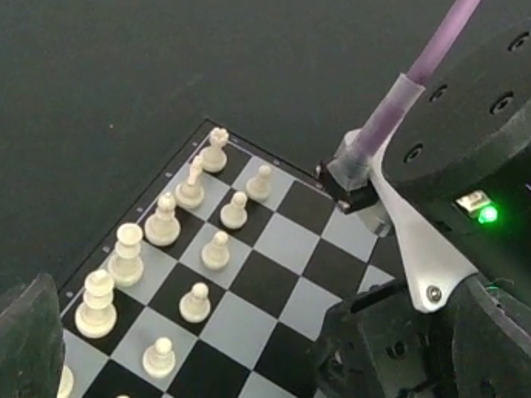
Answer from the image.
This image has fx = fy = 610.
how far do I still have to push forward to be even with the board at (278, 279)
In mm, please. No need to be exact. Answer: About 194 mm
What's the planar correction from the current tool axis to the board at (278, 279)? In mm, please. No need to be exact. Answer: 9 mm to the right; 162 mm down
